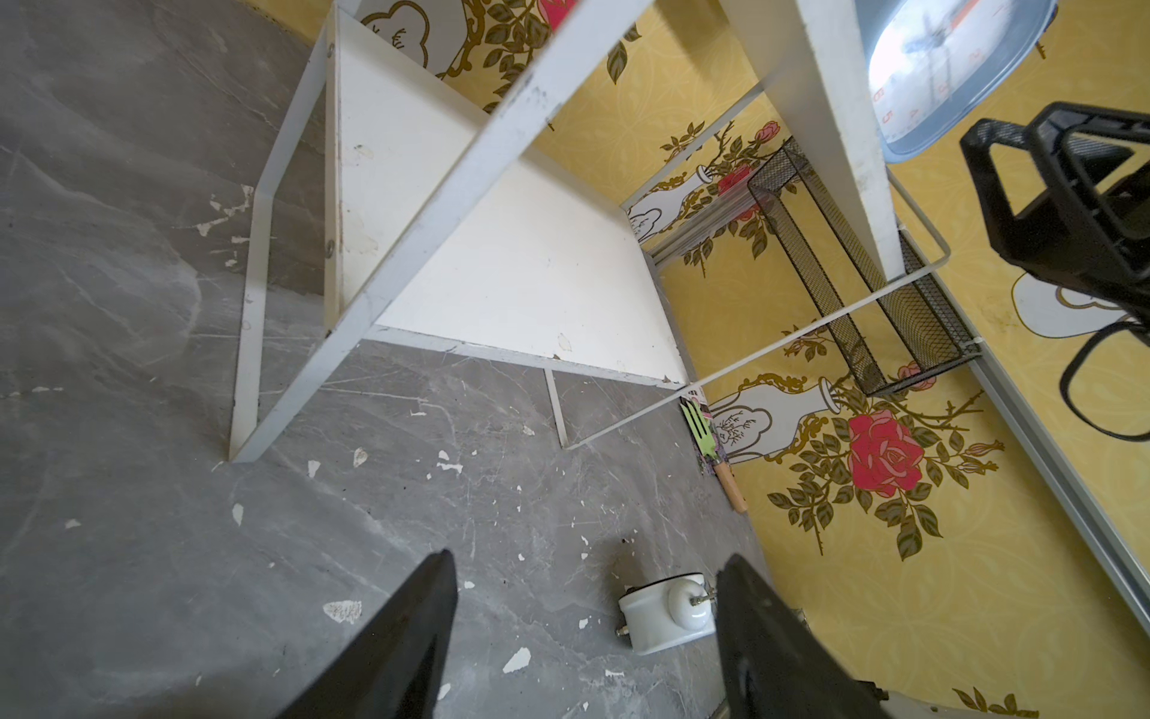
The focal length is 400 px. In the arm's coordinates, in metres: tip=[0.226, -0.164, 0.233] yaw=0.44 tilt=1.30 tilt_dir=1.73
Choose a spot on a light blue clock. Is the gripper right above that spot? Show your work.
Light blue clock: pixel (944, 51)
Spot straight below the gripper: (276, 655)
Error right in the image ≈ 0.092 m
Error up in the image ≈ 0.207 m
Image right, in the arm's axes = (cos(yaw), sin(yaw)) = (cos(0.44), sin(0.44)) = (0.905, 0.426)
Image up, in the arm's axes = (-sin(yaw), cos(yaw)) = (-0.426, 0.905)
Move = error right * image right + error up * image up = 0.092 * (0.905, 0.426) + 0.207 * (-0.426, 0.905) = (-0.005, 0.227) m
Target = tip + move = (0.226, -0.164) + (-0.005, 0.227) = (0.221, 0.063) m
Length of the move = sqrt((-0.005)^2 + 0.227^2) = 0.227 m
Lined up (within 0.02 m)? 0.227 >= 0.02, so no
